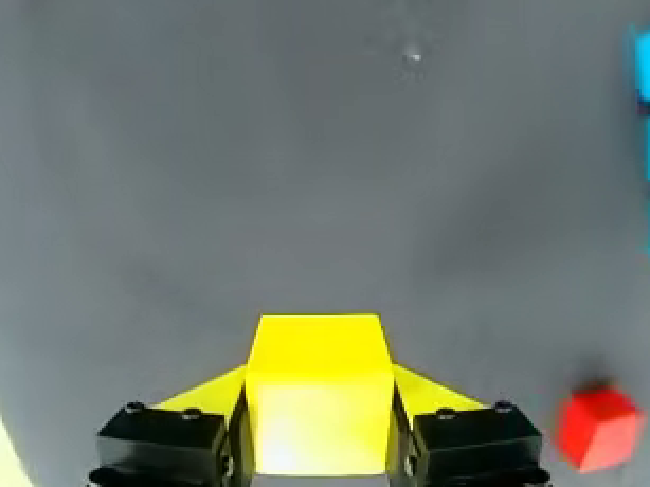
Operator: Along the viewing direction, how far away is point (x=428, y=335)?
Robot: Looks like 17.5 centimeters.
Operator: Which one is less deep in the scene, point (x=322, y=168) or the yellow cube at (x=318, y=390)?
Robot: It's the yellow cube at (x=318, y=390).
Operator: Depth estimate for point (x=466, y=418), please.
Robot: That's 7.5 centimeters.
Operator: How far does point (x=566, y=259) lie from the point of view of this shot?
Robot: Looks like 17.1 centimeters.
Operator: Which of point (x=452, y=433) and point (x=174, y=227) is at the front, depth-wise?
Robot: The closer one is point (x=452, y=433).
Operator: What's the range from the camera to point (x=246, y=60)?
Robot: Point (x=246, y=60) sits about 14.7 centimeters away.
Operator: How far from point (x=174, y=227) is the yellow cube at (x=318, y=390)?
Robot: My estimate is 9.7 centimeters.
